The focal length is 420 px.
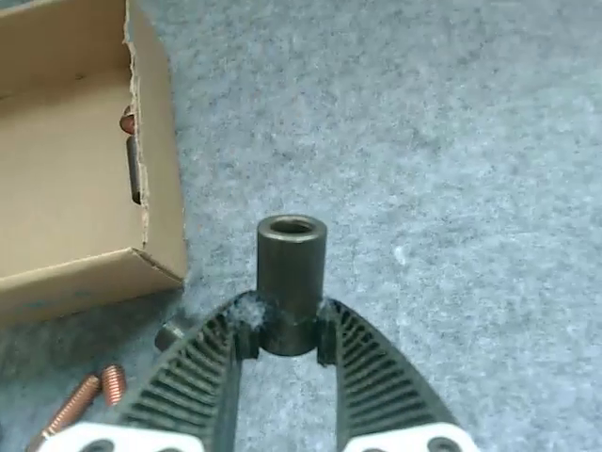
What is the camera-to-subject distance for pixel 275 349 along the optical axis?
0.369ft

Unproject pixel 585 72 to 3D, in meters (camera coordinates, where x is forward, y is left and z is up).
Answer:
(0.220, -0.142, 0.079)

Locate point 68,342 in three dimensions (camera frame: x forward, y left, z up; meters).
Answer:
(0.207, 0.118, -0.056)

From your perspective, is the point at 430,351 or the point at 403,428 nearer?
the point at 403,428

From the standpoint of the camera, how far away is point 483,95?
0.22 m

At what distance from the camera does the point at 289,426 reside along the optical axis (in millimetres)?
181

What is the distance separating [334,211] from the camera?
21.1cm

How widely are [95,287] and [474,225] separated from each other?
172 millimetres

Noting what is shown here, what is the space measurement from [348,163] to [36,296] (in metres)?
0.15

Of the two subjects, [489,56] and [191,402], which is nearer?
[191,402]

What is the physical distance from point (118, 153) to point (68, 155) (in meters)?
0.03

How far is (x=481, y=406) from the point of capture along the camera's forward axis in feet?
0.57

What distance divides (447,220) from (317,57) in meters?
0.12

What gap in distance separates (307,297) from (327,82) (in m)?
0.16

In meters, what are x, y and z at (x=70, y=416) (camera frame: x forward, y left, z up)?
(0.188, 0.107, -0.084)

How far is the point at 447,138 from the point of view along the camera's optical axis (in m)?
0.22

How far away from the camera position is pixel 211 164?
0.23m

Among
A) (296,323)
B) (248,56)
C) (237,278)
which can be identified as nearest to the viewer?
(296,323)

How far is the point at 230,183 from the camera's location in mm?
225

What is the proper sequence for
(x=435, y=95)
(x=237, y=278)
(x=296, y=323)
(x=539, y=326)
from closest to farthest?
(x=296, y=323) → (x=539, y=326) → (x=237, y=278) → (x=435, y=95)

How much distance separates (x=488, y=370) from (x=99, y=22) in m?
0.26

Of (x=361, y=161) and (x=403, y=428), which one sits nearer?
(x=403, y=428)

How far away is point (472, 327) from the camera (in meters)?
0.18
